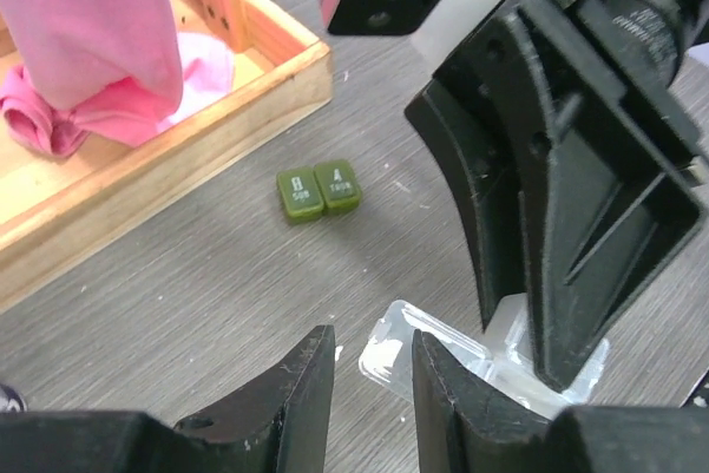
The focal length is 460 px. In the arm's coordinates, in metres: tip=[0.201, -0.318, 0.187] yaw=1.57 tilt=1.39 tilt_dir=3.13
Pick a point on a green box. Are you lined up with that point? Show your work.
Green box: pixel (336, 179)
Spot straight below the gripper: (346, 437)
Error right in the picture ≈ -0.017 m
Error up in the picture ≈ 0.183 m
Picture right, in the arm's axes = (cos(yaw), sin(yaw)) = (cos(1.57), sin(1.57)) = (0.001, 1.000)
Picture up, in the arm's axes = (-sin(yaw), cos(yaw)) = (-1.000, 0.001)
Move = error right * picture right + error up * picture up = -0.017 * (0.001, 1.000) + 0.183 * (-1.000, 0.001) = (-0.183, -0.017) m
Target = tip + move = (0.201, -0.318) + (-0.183, -0.017) = (0.018, -0.335) m
Length of the move = sqrt((-0.183)^2 + (-0.017)^2) = 0.184 m
Lined up (within 0.02 m)? 0.184 >= 0.02, so no
